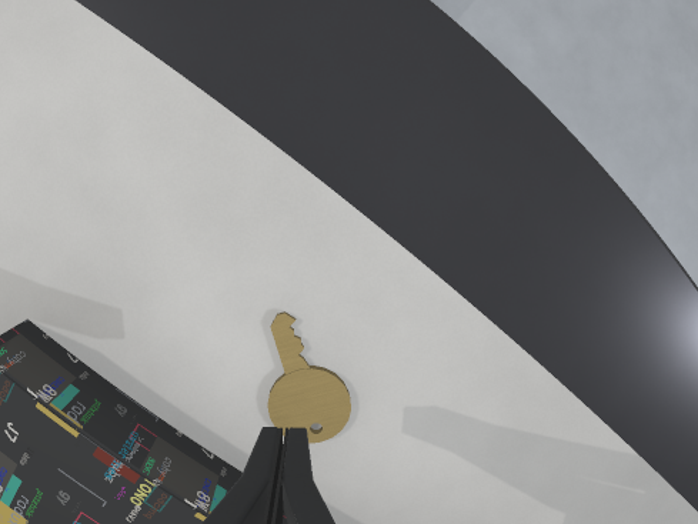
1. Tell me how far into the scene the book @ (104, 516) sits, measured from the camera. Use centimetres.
13 centimetres
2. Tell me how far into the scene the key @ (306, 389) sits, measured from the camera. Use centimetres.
16 centimetres
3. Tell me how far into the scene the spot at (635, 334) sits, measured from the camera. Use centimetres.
17 centimetres
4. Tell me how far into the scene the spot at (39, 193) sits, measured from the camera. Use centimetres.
14 centimetres
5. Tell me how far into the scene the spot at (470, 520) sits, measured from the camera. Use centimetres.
18 centimetres
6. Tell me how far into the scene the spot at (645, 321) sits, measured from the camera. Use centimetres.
17 centimetres
